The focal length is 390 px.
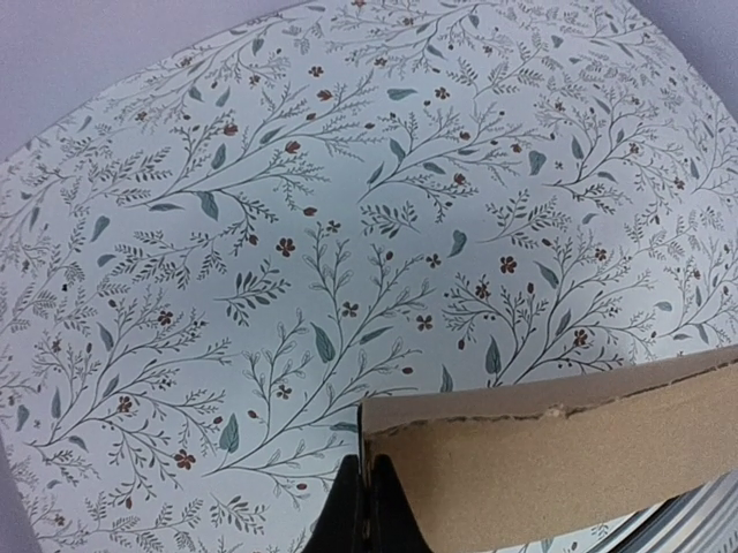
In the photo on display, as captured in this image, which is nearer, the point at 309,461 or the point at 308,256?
the point at 309,461

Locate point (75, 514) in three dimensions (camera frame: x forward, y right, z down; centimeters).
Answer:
(26.0, -28.4, 23.9)

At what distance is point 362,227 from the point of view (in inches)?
13.61

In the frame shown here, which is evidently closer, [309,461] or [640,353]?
[309,461]

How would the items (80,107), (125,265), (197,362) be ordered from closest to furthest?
(197,362)
(125,265)
(80,107)

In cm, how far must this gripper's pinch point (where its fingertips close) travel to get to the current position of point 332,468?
22.2

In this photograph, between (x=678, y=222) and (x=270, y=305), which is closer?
(x=270, y=305)

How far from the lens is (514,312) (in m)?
0.324

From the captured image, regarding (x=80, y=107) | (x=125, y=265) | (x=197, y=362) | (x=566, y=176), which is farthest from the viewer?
(x=80, y=107)

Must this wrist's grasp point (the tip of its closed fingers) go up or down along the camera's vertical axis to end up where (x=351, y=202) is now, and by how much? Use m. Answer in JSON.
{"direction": "up", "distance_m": 0.114}

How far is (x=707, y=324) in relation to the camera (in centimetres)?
31.8

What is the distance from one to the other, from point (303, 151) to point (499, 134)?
202 millimetres

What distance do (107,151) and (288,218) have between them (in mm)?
247

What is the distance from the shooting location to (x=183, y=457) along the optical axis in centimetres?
28.5

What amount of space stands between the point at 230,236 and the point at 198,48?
279 mm

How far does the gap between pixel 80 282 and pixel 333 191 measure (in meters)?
0.276

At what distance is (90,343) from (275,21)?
43.7cm

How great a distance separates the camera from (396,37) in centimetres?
42.0

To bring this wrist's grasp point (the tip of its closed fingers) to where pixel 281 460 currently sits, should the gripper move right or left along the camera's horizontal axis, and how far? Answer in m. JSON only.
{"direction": "left", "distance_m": 0.068}

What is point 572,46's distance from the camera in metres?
0.429

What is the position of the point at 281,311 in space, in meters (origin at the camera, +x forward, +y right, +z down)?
(0.323, -0.070, 0.035)

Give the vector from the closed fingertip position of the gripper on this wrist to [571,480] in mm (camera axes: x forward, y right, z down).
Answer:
(25, 76, 26)

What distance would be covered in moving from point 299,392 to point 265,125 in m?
0.264

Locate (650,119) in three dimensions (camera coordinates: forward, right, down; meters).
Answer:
(0.397, 0.375, -0.198)

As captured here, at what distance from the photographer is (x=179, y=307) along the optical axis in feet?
1.061

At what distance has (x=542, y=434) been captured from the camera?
0.123m

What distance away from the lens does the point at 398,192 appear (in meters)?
0.356
